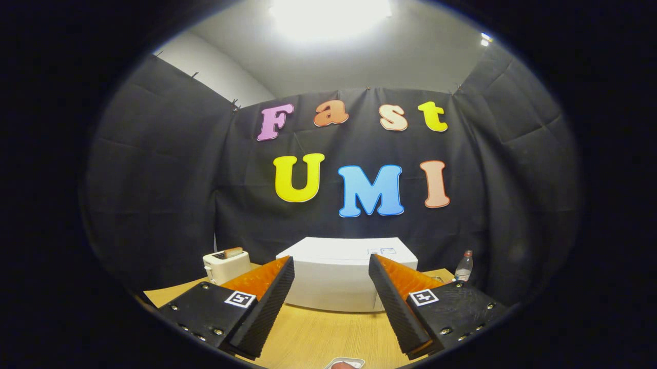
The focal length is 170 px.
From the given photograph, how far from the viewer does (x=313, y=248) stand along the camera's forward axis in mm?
500

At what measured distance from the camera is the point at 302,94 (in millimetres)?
1078

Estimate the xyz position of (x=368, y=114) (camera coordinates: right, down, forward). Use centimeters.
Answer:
(22.2, -55.2, 93.8)

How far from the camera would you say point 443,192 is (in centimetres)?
76.1

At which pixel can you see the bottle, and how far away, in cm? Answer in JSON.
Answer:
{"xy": [463, 266], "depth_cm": 37.2}

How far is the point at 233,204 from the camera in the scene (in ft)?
3.042

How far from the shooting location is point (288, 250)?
47.7 centimetres

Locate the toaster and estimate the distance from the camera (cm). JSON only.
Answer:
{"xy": [225, 265], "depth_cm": 47.3}

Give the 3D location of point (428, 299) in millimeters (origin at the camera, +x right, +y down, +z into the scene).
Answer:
(51, 67, 60)

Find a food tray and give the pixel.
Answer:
[345,363]

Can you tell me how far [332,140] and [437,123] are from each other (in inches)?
26.86

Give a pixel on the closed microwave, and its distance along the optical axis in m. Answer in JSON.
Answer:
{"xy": [339, 279], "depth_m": 0.373}

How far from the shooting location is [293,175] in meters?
0.940

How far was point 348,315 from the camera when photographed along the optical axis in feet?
1.207

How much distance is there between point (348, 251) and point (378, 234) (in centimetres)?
39.0

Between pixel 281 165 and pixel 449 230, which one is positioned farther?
pixel 281 165

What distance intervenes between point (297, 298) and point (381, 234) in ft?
1.802

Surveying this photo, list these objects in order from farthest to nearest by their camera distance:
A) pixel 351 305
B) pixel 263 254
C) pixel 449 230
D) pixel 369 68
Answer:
pixel 369 68 > pixel 263 254 > pixel 449 230 > pixel 351 305

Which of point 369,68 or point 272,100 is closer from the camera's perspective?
point 272,100

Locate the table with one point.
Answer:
(318, 338)

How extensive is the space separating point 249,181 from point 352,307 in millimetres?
927

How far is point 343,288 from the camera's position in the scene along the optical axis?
14.51 inches
